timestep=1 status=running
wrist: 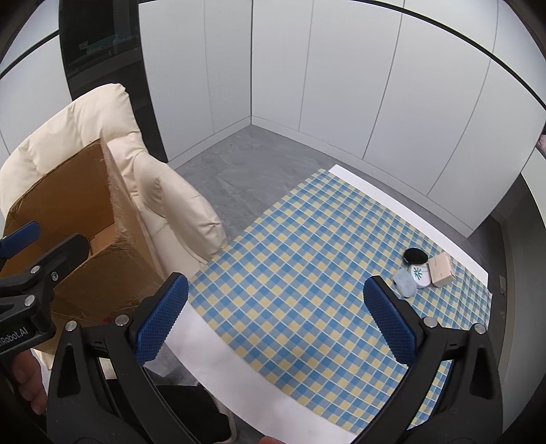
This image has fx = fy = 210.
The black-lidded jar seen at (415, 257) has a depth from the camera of 33 centimetres.
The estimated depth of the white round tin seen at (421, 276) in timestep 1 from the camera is 31 centimetres.
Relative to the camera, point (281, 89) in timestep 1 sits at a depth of 119 centimetres.
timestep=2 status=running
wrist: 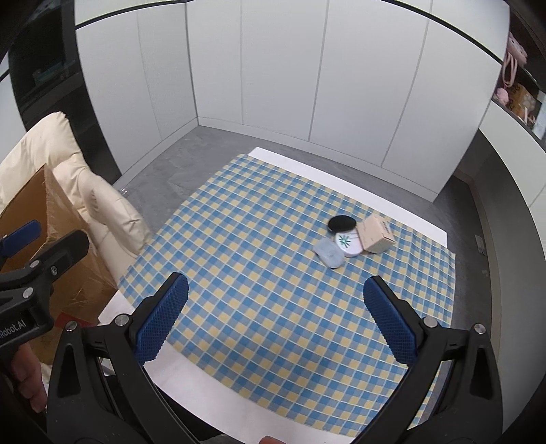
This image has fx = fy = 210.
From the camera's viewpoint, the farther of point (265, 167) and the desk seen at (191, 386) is point (265, 167).
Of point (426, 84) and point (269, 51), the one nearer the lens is point (426, 84).
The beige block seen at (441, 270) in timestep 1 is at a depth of 29 centimetres.
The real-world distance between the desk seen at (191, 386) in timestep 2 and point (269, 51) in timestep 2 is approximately 132 centimetres.
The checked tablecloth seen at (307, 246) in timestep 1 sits 37 centimetres from the camera.
